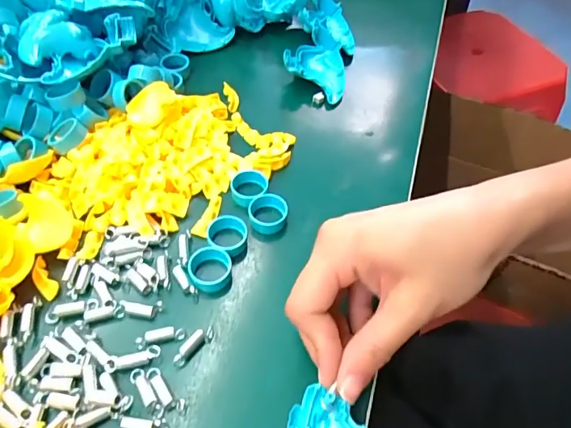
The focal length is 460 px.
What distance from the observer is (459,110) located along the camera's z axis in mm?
726

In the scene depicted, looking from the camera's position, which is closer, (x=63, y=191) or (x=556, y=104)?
(x=63, y=191)

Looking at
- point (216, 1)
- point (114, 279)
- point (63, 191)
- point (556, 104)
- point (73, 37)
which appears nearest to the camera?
point (114, 279)

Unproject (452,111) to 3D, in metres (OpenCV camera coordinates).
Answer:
(0.261, -0.161, 0.727)

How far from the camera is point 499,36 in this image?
924mm

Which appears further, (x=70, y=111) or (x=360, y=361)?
(x=70, y=111)

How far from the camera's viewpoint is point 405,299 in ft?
0.693

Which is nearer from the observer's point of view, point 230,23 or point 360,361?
point 360,361

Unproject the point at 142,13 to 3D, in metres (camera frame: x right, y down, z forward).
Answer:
(-0.115, -0.161, 0.364)

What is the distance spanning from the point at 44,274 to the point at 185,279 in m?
0.084

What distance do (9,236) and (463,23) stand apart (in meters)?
0.936

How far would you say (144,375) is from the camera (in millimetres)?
240

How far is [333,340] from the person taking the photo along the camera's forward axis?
221 mm

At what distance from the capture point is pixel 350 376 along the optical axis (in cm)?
21.6

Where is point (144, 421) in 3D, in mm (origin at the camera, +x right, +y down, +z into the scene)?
(-70, 103, 224)

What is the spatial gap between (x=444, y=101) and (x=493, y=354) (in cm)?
45.8

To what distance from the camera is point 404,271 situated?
0.686 ft

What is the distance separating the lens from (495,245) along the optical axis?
8.27 inches

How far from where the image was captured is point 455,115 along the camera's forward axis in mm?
730

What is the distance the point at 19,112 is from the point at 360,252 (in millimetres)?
265

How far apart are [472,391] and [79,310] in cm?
28.7

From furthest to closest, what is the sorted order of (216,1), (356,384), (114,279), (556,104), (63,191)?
(556,104), (216,1), (63,191), (114,279), (356,384)

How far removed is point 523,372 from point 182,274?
0.886 feet
